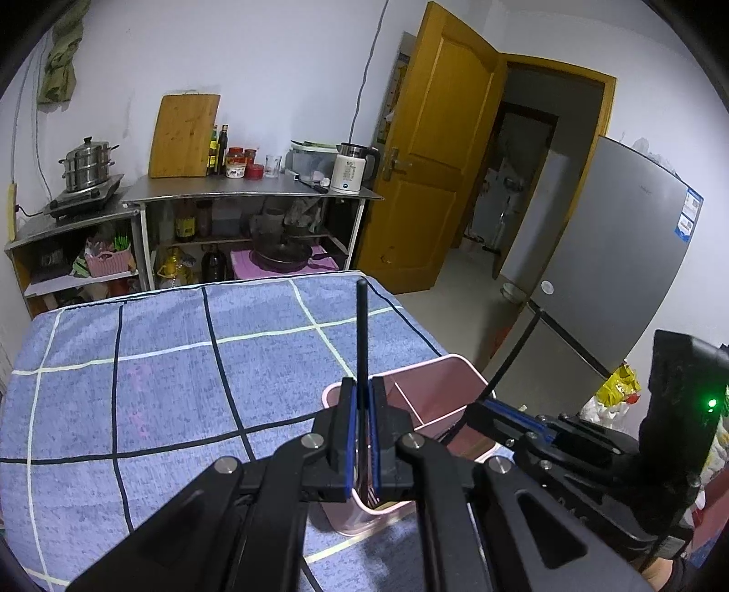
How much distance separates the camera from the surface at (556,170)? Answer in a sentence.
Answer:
The range from the camera to the surface at (556,170) is 1.96 m.
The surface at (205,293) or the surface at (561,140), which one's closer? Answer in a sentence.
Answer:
Of the surface at (205,293) and the surface at (561,140), the one nearer the lens is the surface at (205,293).
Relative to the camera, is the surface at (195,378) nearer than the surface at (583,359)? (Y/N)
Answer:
Y
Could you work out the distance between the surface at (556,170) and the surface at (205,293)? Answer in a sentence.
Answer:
In the real scene, the surface at (556,170) and the surface at (205,293) are separated by 2.97 m, point to point.
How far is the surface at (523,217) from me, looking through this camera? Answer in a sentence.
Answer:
The distance from the camera to the surface at (523,217) is 2.42 m.
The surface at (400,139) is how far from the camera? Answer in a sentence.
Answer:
Judging by eye, the surface at (400,139) is 1.23 m from the camera.
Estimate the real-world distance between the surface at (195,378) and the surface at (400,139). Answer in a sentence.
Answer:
The distance of the surface at (195,378) from the surface at (400,139) is about 1.41 m.
